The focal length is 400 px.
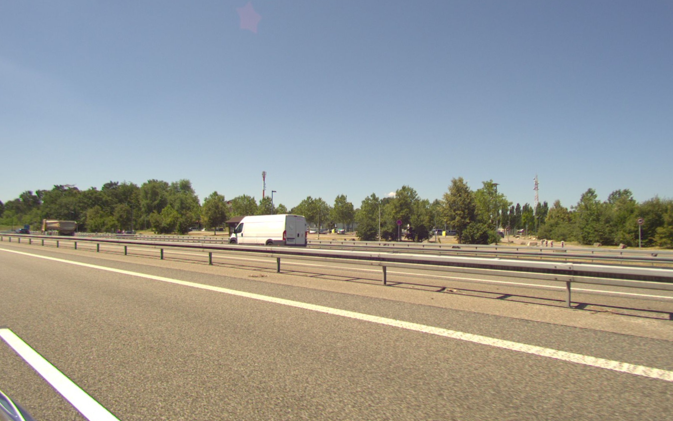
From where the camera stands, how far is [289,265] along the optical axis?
15.5 m

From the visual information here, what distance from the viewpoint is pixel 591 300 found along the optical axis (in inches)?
293

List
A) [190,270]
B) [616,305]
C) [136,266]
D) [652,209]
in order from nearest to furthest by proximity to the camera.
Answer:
[616,305], [190,270], [136,266], [652,209]

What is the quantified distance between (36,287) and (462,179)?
43325mm

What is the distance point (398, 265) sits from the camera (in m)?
9.06

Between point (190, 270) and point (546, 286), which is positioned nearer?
point (546, 286)

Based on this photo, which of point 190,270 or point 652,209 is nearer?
point 190,270

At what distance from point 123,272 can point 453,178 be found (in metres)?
40.2

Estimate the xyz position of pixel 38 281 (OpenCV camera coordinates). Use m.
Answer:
(-7.94, 1.85, 10.61)

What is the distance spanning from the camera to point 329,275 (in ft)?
39.6

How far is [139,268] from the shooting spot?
541 inches

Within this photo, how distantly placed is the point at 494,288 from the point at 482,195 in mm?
45041

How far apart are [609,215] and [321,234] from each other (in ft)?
117

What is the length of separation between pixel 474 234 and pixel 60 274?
39.9 m

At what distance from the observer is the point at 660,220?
3801cm

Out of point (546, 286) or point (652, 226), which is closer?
point (546, 286)

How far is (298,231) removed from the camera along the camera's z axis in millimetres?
23742

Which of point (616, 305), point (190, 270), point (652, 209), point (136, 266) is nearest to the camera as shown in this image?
point (616, 305)

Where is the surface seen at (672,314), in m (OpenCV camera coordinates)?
(5.36, 1.62, 6.33)

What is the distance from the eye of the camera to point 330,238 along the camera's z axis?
2452 cm

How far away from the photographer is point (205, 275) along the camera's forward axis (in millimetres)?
11612

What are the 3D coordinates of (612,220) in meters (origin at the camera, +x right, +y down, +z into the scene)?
(29.68, 1.06, 42.84)

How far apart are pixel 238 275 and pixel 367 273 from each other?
3.96 meters
